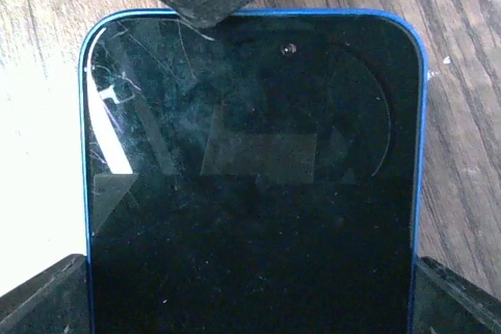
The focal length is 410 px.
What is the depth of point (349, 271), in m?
0.087
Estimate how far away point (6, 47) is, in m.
0.118
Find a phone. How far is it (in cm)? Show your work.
Pixel: (253, 144)
Opposite edges: (85, 196), (419, 196)
Size in pixels = 419 − 85 = 334 px
Actual size ≈ 7.0 cm
Distance = focal length × actual size / size in pixels = 410 × 7.0 / 334 = 8.6 cm
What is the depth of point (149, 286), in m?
0.088
